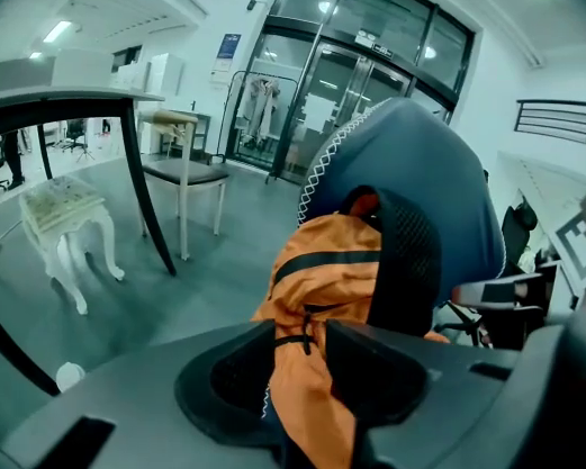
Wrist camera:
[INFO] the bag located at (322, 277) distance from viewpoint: 6.5 in.
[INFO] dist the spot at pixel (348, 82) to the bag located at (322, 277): 128.0 in.
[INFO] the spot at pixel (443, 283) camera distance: 10.8 in.
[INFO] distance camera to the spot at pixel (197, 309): 24.9 in.
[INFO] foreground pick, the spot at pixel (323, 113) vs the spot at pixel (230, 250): The spot at pixel (230, 250).
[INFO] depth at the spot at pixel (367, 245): 7.9 in.
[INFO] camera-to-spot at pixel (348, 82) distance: 83.0 in.
